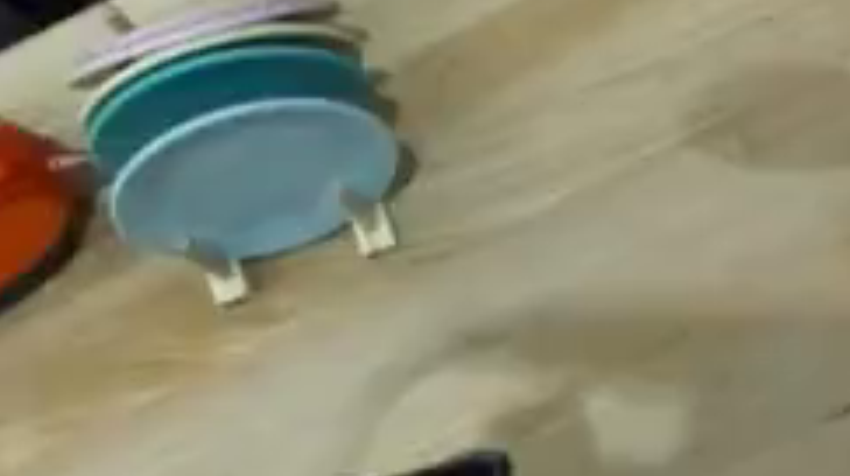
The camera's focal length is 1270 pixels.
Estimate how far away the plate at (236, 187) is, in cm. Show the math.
Physical size ≈ 11.4 cm
Edges: (112, 216), (397, 145)
Size in pixels = √((397 - 112)² + (216 - 145)²) = 294 px
Depth = focal length · physical size / size in pixels = 1270 · 11.4 / 294 = 49.2 cm
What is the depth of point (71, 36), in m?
0.595
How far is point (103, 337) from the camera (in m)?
0.577
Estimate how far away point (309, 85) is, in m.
0.465
